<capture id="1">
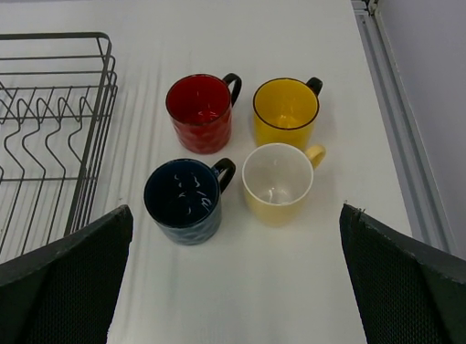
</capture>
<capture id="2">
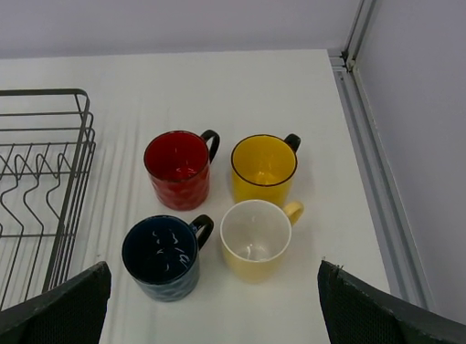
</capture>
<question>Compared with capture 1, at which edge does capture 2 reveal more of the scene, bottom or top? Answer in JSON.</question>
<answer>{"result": "top"}</answer>
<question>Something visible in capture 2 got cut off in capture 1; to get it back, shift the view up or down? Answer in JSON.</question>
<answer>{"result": "up"}</answer>
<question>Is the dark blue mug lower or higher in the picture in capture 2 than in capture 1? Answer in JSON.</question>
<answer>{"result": "lower"}</answer>
